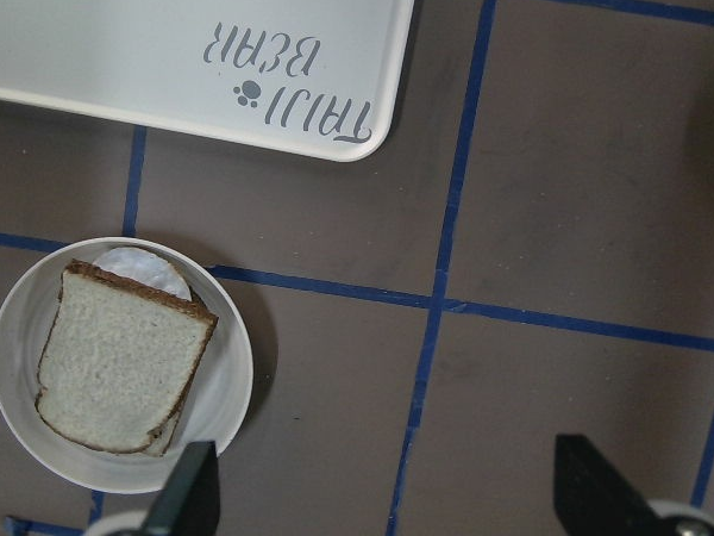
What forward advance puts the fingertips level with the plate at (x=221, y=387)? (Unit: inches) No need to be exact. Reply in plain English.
Along the tool axis, the plate at (x=221, y=387) sits beyond the tool tip by 10 in.
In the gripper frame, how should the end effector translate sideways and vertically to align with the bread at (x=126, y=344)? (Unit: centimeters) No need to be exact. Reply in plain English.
Aligning the claw with the bread at (x=126, y=344) in the gripper frame takes 17 cm to the left and 4 cm down.
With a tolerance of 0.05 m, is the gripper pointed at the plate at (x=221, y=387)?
no
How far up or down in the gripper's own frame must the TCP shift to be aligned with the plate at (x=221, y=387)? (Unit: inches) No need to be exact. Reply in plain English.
The gripper's vertical error to the plate at (x=221, y=387), expressed in its own frame, is 3 in down.
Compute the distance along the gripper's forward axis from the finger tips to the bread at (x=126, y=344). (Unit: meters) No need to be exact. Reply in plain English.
Only counting the approach direction, the bread at (x=126, y=344) is forward of the fingertip plane by 0.23 m.
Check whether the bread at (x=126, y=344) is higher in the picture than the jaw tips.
Yes.
